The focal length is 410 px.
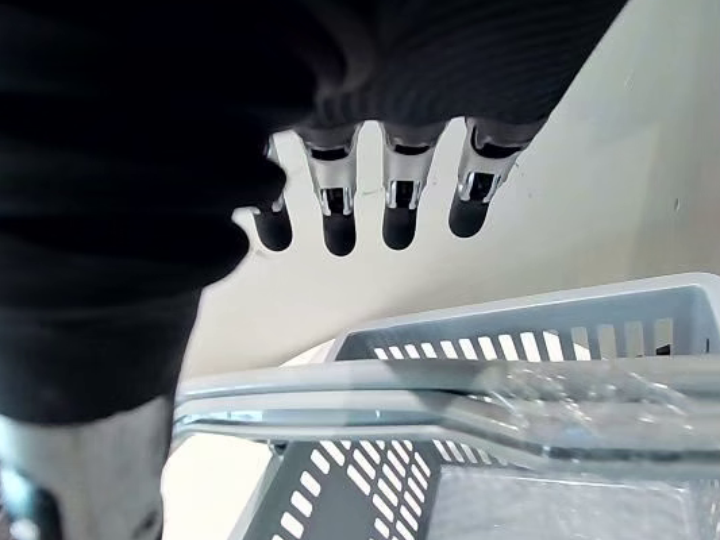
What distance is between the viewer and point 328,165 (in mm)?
145

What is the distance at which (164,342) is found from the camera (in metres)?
0.062

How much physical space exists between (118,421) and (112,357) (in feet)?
0.043

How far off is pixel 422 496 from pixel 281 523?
0.159m

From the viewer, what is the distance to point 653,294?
0.890 feet

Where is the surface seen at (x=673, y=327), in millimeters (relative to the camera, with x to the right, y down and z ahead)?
(201, 38, 275)

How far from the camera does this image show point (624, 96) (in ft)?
1.458

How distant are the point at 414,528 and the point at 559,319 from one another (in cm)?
21.3

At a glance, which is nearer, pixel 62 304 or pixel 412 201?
pixel 62 304

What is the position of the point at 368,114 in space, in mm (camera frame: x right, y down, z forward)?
(1, -30, 81)

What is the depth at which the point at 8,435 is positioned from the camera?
0.187 feet

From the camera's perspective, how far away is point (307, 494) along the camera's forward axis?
10.76 inches

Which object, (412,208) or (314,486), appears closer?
(412,208)

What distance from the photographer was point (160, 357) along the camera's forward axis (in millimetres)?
62

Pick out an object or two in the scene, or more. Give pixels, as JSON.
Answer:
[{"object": "raised handle", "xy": [478, 398]}]

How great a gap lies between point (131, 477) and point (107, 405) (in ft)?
0.063

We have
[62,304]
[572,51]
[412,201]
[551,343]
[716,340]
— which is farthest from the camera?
[551,343]

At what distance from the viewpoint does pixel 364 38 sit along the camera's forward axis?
0.198 feet
